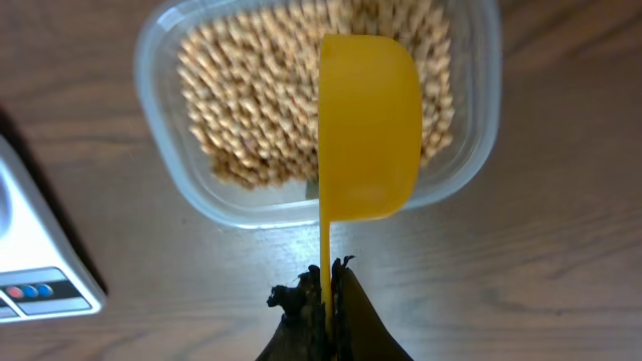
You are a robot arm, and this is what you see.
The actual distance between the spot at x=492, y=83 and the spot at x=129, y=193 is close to 0.256 metres.
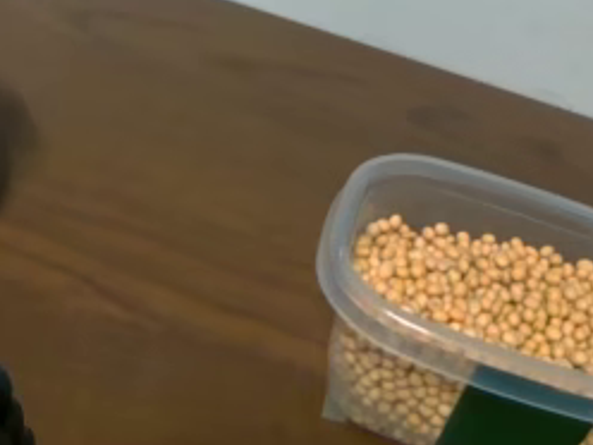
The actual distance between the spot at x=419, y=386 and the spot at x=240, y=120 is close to 0.243 metres.
